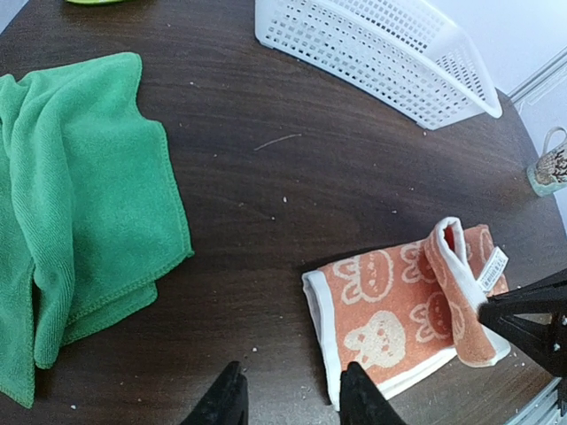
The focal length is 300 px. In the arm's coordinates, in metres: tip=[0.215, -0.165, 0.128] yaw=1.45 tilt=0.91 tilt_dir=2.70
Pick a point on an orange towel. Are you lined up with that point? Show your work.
Orange towel: at (384, 314)
Spot straight below the gripper: (230, 359)
Offset right in the image ≈ 0.130 m
Offset up in the image ≈ 0.037 m
Image right, in the arm's axes = (cos(yaw), sin(yaw)) = (cos(1.45), sin(1.45)) = (0.121, 0.993)
Image up, in the arm's axes = (-sin(yaw), cos(yaw)) = (-0.993, 0.121)
Move = offset right · image right + offset up · image up = 0.130 · (0.121, 0.993) + 0.037 · (-0.993, 0.121) = (-0.021, 0.134) m
New position = tip + move = (0.215, -0.165) + (-0.021, 0.134) = (0.194, -0.031) m
Length of the move = √((-0.021)² + 0.134²) = 0.136 m
Lined up (within 0.02 m)? 0.136 ≥ 0.02, so no
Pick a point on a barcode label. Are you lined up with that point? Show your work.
Barcode label: at (494, 266)
Spot straight below the gripper: (230, 359)
Offset right in the image ≈ 0.161 m
Offset up in the image ≈ 0.056 m
Image right, in the arm's axes = (cos(yaw), sin(yaw)) = (cos(1.45), sin(1.45)) = (0.121, 0.993)
Image up, in the arm's axes = (-sin(yaw), cos(yaw)) = (-0.993, 0.121)
Move = offset right · image right + offset up · image up = 0.161 · (0.121, 0.993) + 0.056 · (-0.993, 0.121) = (-0.036, 0.167) m
New position = tip + move = (0.215, -0.165) + (-0.036, 0.167) = (0.179, 0.002) m
Length of the move = √((-0.036)² + 0.167²) = 0.171 m
Lined up (within 0.02 m)? 0.171 ≥ 0.02, so no
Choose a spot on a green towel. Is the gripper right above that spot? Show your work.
Green towel: at (93, 227)
Spot straight below the gripper: (230, 359)
Offset right in the image ≈ -0.111 m
Offset up in the image ≈ 0.079 m
Image right, in the arm's axes = (cos(yaw), sin(yaw)) = (cos(1.45), sin(1.45)) = (0.121, 0.993)
Image up, in the arm's axes = (-sin(yaw), cos(yaw)) = (-0.993, 0.121)
Move = offset right · image right + offset up · image up = -0.111 · (0.121, 0.993) + 0.079 · (-0.993, 0.121) = (-0.092, -0.101) m
New position = tip + move = (0.215, -0.165) + (-0.092, -0.101) = (0.123, -0.266) m
Length of the move = √((-0.092)² + (-0.101)²) = 0.137 m
Lined up (within 0.02 m)? 0.137 ≥ 0.02, so no
